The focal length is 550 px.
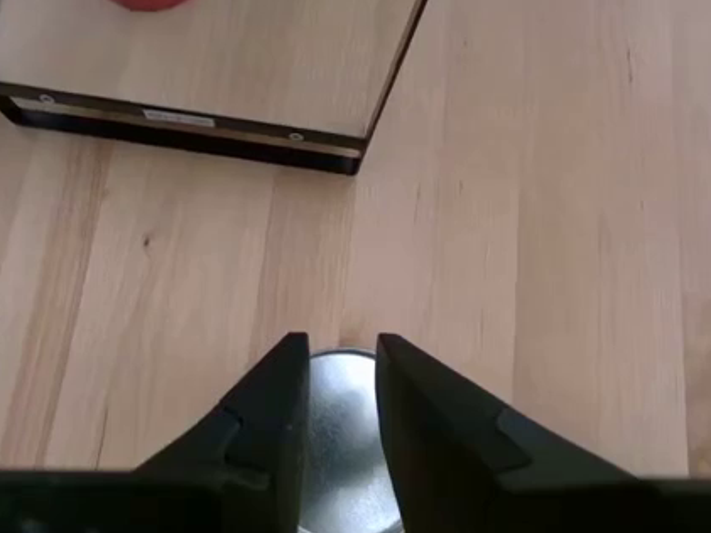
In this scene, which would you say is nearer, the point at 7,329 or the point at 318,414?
the point at 318,414

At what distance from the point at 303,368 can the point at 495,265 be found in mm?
247

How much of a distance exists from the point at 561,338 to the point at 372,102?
0.16 m

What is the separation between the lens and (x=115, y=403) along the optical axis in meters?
0.27

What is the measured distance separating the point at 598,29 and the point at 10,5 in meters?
0.34

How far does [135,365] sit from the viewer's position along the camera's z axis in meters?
0.28

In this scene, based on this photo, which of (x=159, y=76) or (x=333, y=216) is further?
(x=333, y=216)

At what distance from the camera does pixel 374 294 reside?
0.30m

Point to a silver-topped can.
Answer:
(343,489)

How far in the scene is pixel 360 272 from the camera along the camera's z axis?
1.004 ft

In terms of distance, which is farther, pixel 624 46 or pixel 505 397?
pixel 624 46

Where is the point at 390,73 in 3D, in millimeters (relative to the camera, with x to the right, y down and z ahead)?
(17, -100, 288)

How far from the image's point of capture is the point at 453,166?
32.8 centimetres

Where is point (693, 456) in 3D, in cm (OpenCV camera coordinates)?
(17.5, 10.0, 31.0)

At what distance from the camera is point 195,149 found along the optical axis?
0.30 m

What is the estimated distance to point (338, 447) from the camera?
0.640 ft

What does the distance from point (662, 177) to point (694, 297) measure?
7.2 cm

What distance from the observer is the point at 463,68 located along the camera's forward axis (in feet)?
1.12
